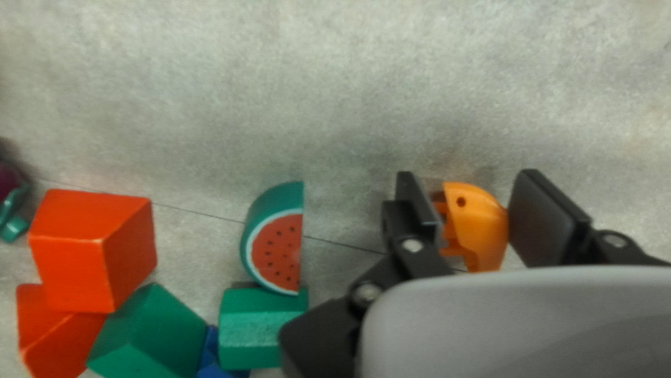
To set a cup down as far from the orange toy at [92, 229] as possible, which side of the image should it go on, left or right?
right
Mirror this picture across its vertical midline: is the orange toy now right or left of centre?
right
